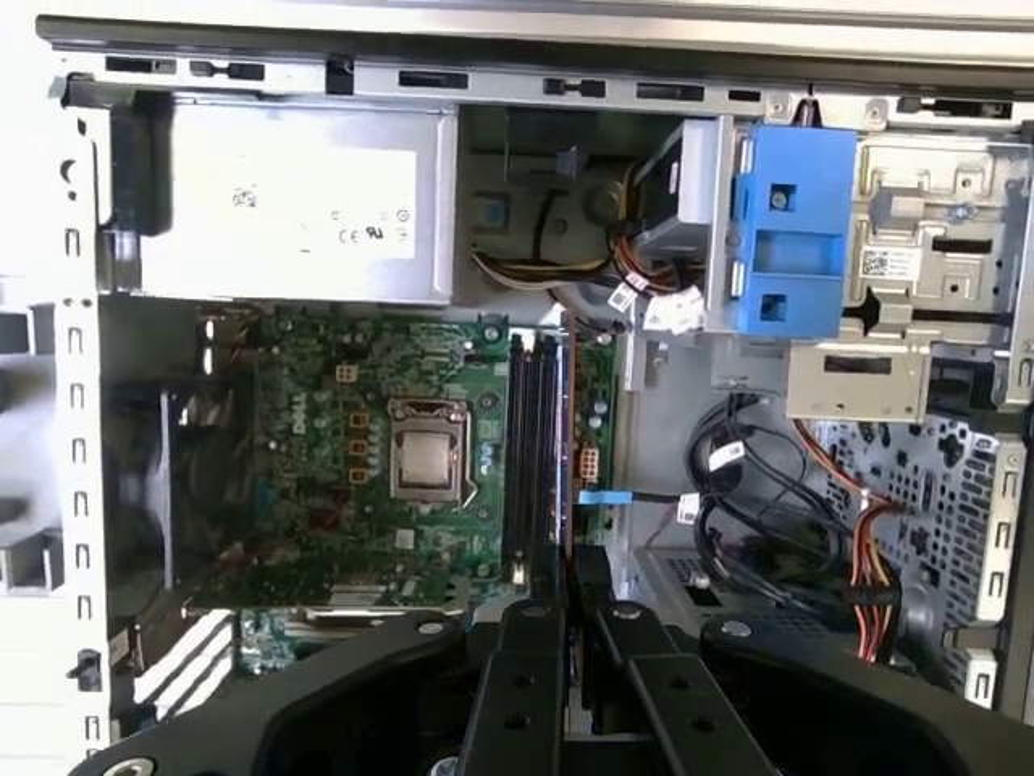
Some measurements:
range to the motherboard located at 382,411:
0.413 metres
